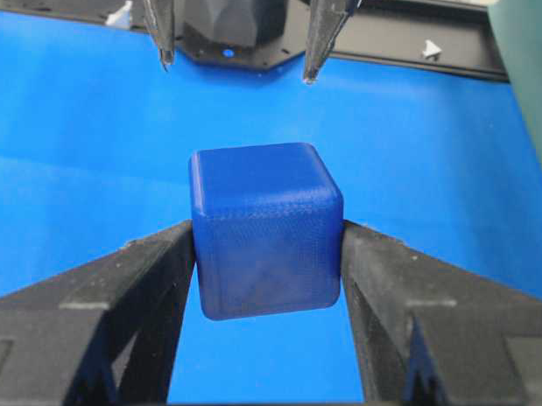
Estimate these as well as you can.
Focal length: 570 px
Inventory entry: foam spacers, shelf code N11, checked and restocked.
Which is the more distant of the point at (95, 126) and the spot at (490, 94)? the spot at (490, 94)
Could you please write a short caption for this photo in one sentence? A gripper holds a blue block above a bright blue surface.
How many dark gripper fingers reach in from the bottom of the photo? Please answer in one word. Two
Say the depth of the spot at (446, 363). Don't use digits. seventy-eight millimetres
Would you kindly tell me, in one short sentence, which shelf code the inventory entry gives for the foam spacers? The shelf code given for the foam spacers is N11.
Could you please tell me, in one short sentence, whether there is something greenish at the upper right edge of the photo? Yes, there is something greenish at the upper right edge.
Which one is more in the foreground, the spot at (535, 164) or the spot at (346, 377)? the spot at (346, 377)
